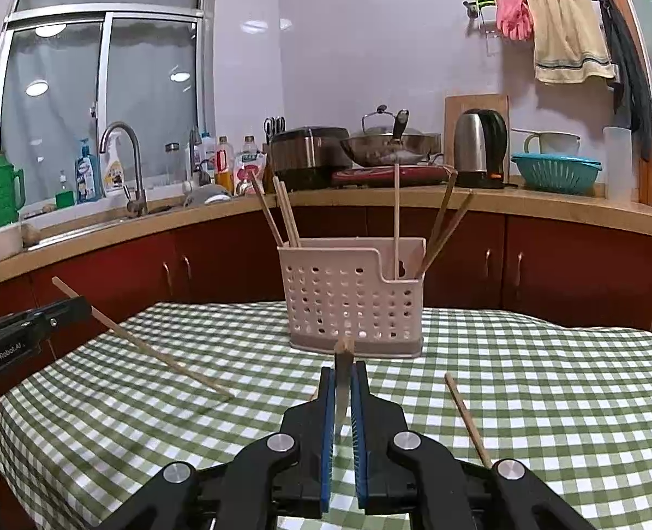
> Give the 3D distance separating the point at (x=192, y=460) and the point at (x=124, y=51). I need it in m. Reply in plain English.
From the point at (x=192, y=460) to the point at (x=124, y=51) it is 1.839 meters.
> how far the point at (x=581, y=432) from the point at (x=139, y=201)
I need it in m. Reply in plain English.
Straight-line distance, the point at (x=581, y=432) to the point at (x=139, y=201): 1.394 meters.
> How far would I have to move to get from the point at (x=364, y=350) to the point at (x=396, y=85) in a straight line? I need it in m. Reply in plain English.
Going straight from the point at (x=364, y=350) to the point at (x=396, y=85) covers 1.261 meters.
